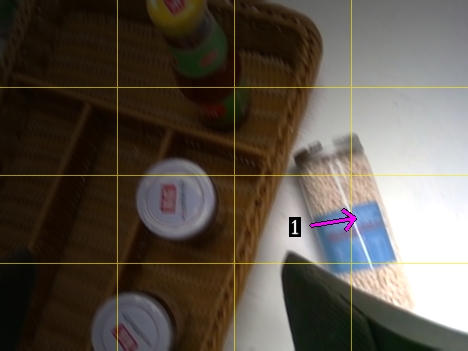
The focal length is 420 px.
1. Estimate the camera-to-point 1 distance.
33.0cm
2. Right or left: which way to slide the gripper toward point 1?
right
